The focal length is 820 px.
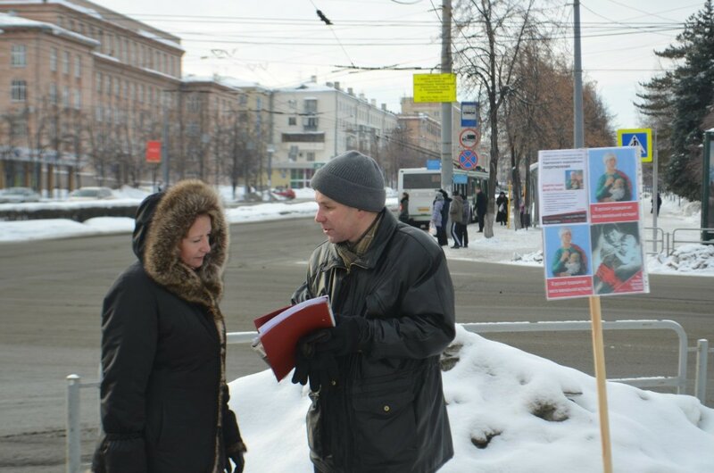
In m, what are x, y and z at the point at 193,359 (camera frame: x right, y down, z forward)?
(-0.61, 0.46, 3.03)

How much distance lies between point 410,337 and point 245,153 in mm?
63979

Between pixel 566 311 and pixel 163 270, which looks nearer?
pixel 163 270

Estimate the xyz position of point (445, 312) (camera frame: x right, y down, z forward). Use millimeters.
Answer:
(322, 276, 2959)

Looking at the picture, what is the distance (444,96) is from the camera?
21.1 meters

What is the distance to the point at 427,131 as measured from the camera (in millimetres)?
51812

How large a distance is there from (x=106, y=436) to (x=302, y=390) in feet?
8.58

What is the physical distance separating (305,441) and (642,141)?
15543 millimetres

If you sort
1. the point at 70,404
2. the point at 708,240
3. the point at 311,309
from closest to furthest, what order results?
1. the point at 311,309
2. the point at 70,404
3. the point at 708,240

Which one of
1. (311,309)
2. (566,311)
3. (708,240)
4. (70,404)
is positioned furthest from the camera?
(708,240)

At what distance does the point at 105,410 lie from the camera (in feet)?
9.23

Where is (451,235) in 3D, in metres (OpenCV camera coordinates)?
(3.09, -0.04, 26.81)

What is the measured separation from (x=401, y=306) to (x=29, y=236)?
2814 centimetres

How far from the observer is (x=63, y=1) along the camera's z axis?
225 ft

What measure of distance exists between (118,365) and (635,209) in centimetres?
281

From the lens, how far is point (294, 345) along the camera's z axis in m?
2.91

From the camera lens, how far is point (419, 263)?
117 inches

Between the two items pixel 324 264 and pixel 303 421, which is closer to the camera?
pixel 324 264

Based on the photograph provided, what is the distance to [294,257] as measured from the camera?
22250 millimetres

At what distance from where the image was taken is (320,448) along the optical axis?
10.2 ft

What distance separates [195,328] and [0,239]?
26.8 m

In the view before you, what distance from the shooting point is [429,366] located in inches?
122

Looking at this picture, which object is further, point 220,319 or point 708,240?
point 708,240
